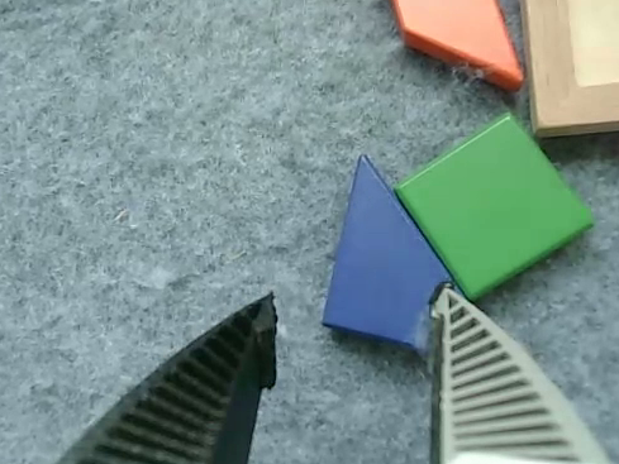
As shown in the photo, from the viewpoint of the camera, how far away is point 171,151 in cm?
17.5

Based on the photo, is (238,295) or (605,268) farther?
(238,295)

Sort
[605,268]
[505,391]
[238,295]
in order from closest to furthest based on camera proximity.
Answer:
[505,391] < [605,268] < [238,295]

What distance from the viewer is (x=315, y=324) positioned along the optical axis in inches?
6.17

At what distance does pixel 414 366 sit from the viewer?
0.149m

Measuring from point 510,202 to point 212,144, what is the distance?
0.286 ft

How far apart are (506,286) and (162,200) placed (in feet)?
0.333

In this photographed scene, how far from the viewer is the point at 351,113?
0.163 metres

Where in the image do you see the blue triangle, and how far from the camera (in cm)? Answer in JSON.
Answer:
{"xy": [377, 269], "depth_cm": 14.4}

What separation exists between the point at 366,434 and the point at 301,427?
0.057 ft

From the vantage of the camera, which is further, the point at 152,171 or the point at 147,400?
the point at 152,171

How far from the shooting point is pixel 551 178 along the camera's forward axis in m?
0.139

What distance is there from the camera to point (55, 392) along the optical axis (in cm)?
17.2

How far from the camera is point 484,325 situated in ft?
0.354

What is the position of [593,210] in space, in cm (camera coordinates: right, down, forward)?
(7.1, -0.5, 14.4)

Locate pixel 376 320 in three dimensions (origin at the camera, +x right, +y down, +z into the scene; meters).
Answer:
(0.017, 0.022, 0.143)

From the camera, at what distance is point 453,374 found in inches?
3.79

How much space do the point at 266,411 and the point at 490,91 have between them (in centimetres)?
10.6
